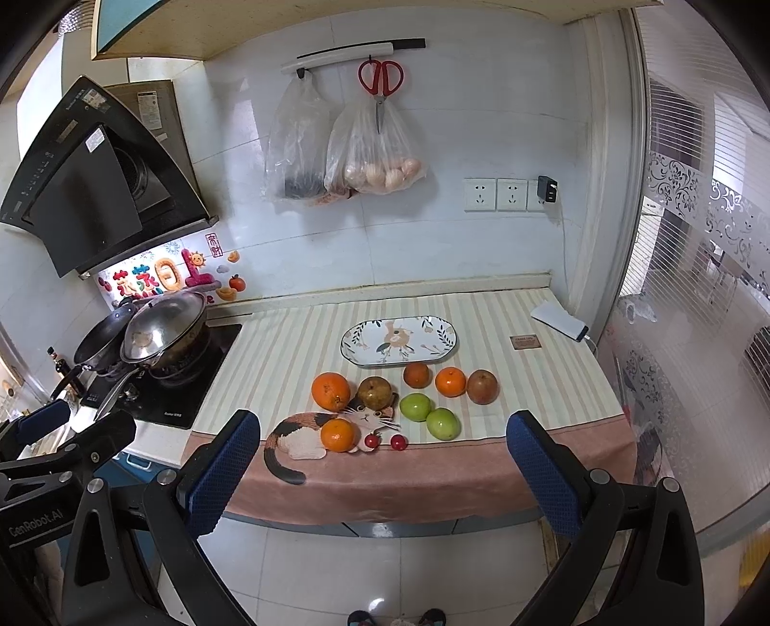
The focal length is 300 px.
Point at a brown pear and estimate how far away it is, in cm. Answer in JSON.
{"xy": [374, 393], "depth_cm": 55.8}
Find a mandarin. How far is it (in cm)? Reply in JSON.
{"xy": [451, 382], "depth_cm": 56.8}
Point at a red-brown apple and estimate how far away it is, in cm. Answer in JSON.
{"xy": [482, 386], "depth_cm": 53.4}
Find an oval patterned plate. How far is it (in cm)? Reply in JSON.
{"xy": [398, 340], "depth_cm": 72.9}
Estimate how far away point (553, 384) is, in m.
0.559
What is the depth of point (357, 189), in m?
0.621
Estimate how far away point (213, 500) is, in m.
0.072
